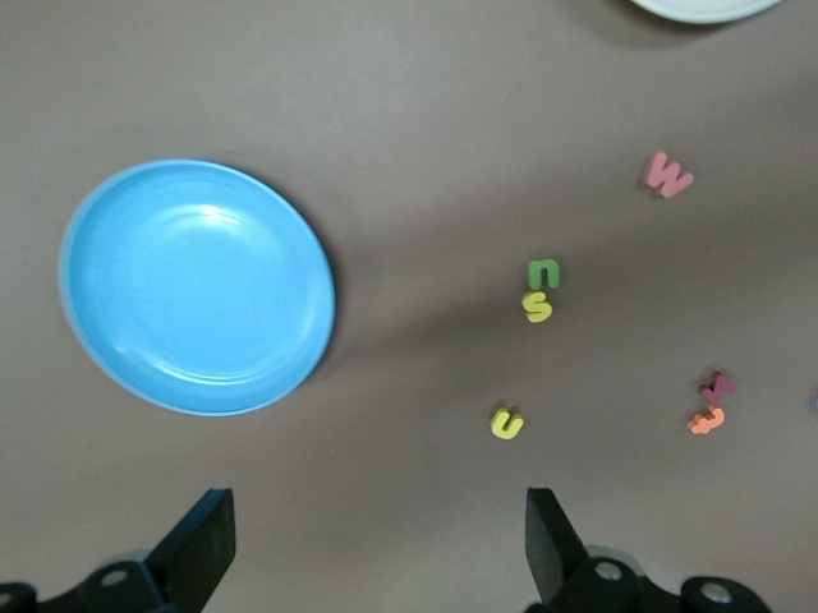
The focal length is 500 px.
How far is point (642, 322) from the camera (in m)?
0.41
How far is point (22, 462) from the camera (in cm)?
43.4
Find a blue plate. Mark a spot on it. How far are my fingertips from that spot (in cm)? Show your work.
Where the fingertips would meet: pixel (381, 499), depth ≈ 16.4 cm
Blue plate: pixel (197, 294), depth ≈ 38.5 cm
Forward = object depth − fingertip depth = 38.5 − 16.4 = 22.1 cm
Right of the fingertips ≈ -15.8 cm
Down from the fingertips ≈ -7.6 cm
Straight-line distance = √(forward² + right² + down²) = √(22.1² + (-15.8)² + (-7.6)²) = 28.2 cm
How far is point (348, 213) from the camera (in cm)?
37.5
